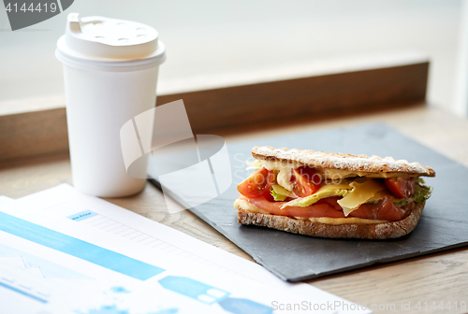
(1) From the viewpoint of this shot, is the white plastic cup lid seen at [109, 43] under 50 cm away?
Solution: No
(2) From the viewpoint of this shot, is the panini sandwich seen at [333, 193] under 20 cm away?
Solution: No
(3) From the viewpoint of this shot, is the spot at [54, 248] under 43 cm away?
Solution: No
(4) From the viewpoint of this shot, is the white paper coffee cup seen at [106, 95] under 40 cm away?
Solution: No
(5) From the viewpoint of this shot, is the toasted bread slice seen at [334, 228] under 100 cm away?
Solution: Yes
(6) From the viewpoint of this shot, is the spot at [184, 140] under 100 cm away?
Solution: Yes
